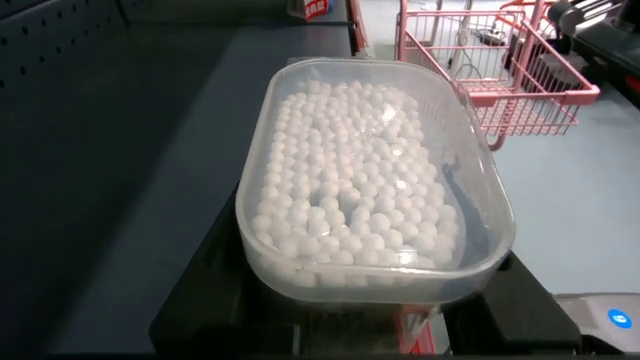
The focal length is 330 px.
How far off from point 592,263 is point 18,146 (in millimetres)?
1512

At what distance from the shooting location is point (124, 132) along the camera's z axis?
0.232 metres

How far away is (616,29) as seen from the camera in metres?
0.469

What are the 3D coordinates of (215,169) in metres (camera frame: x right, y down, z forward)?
(-0.065, -0.010, 0.206)

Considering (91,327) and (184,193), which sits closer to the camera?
(91,327)

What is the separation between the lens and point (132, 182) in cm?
19.6

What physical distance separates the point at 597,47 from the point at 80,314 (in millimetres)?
652

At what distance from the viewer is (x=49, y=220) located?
17.5 cm

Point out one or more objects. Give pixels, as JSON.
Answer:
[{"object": "tub", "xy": [376, 170]}, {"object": "pink cart", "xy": [500, 60]}]

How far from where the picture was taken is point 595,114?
1807 mm

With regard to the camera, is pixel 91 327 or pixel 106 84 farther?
pixel 106 84

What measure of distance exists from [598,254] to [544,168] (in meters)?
0.468

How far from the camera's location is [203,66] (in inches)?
12.31

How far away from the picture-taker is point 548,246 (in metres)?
1.192

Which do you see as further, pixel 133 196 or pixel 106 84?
pixel 106 84

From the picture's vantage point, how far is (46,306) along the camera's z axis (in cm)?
14.1

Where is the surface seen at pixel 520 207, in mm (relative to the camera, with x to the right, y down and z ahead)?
(819, 87, 1324)
